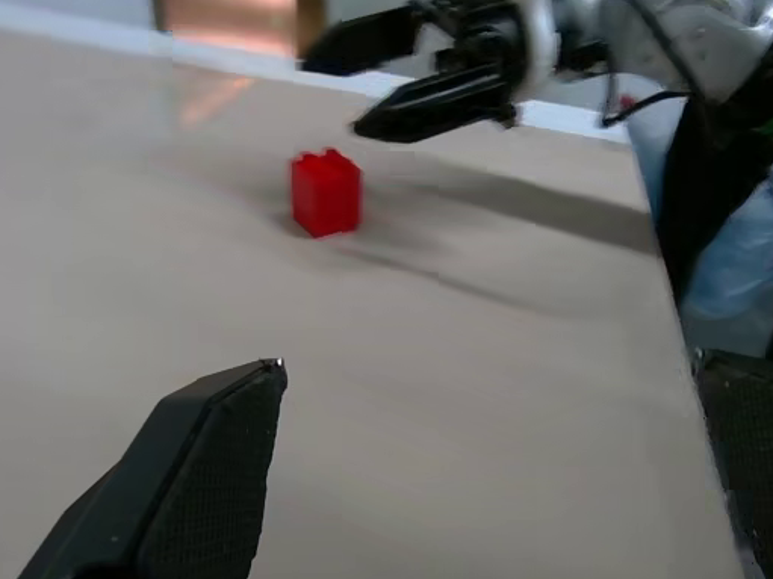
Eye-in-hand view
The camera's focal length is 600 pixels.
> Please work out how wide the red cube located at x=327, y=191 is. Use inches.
about 1.6 inches
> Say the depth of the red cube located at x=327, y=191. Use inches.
about 13.3 inches
